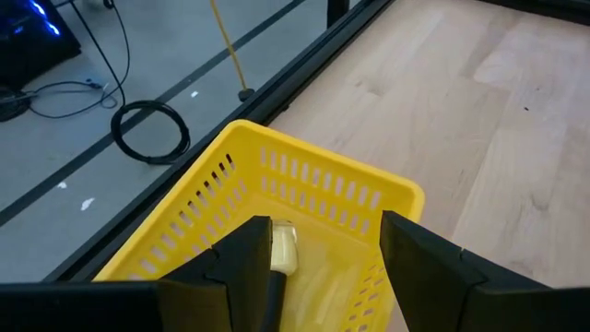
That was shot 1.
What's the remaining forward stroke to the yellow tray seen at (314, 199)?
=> The yellow tray seen at (314, 199) is 6.8 cm ahead.
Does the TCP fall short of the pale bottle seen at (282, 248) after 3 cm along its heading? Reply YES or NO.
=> YES.
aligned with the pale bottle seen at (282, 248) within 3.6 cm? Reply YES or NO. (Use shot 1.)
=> NO.
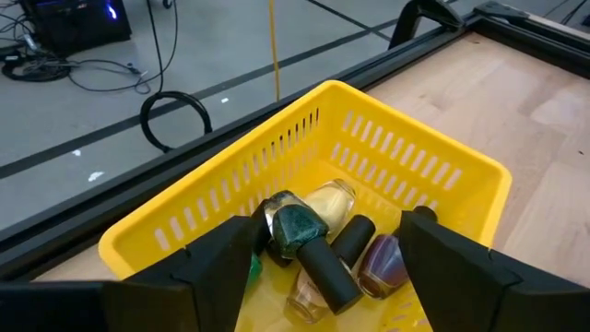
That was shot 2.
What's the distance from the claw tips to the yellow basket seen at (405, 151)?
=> That's about 8.8 cm.
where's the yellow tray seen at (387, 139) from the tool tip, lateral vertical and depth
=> Travel 4.3 cm to the right, 1.2 cm up and 7.6 cm forward.
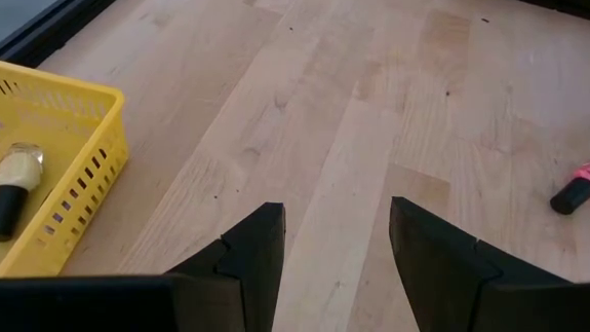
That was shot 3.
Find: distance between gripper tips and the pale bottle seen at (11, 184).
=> Something like 21.0 cm.
